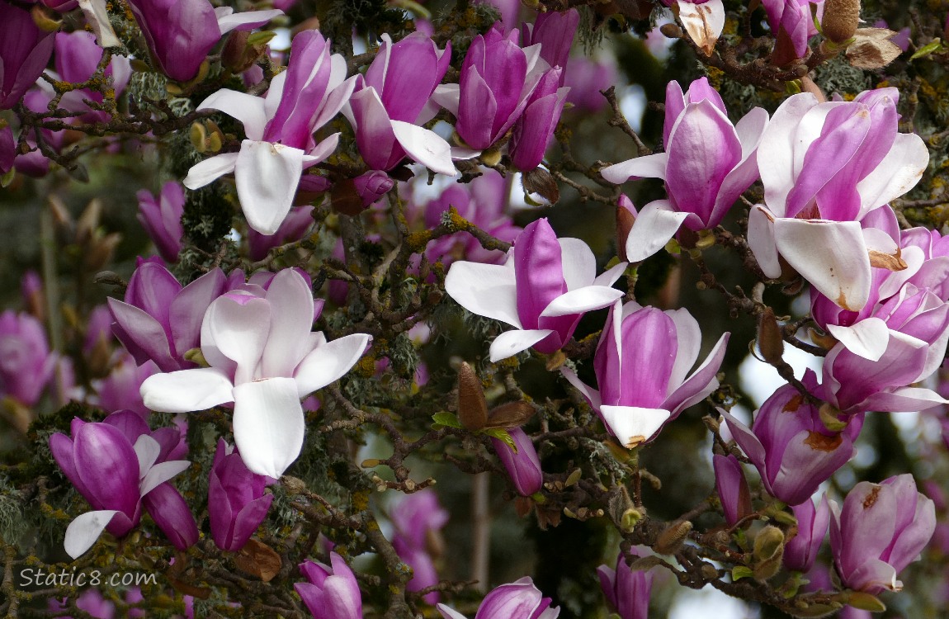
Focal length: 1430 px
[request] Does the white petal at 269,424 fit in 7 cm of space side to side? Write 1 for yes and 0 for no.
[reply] 1
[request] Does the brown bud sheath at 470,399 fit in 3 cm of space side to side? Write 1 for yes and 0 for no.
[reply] 1
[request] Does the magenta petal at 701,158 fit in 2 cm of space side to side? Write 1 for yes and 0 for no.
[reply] 0
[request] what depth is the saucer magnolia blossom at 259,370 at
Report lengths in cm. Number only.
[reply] 83.3
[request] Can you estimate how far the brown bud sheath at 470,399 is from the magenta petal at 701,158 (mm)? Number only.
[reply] 207
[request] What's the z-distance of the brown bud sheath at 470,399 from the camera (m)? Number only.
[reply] 0.902
